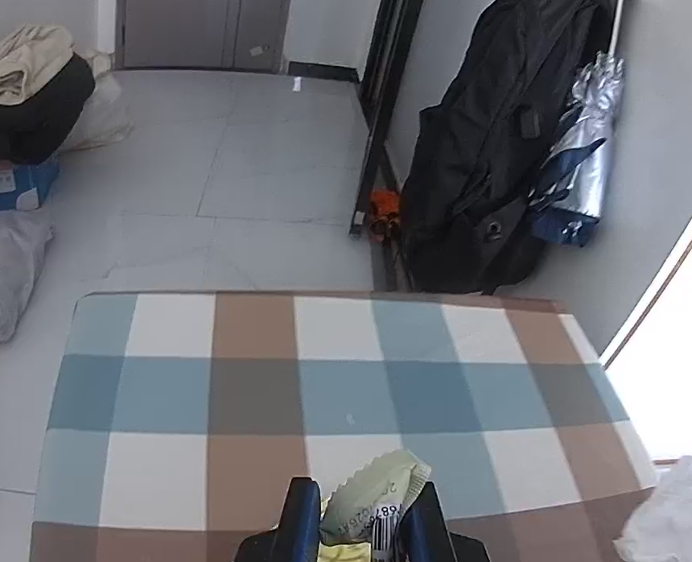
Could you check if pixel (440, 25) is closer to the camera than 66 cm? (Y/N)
N
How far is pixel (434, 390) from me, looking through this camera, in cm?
around 35.3 cm
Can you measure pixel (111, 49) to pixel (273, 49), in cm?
around 82.8 cm
